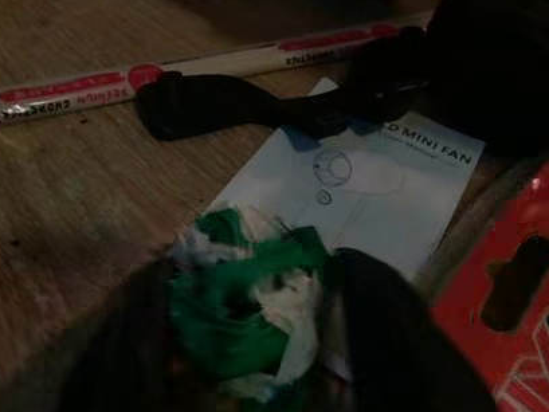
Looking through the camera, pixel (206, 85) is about 153 mm away.
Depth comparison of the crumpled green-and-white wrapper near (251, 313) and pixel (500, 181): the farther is pixel (500, 181).
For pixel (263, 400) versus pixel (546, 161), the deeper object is pixel (546, 161).
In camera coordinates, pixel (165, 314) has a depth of 90 mm.
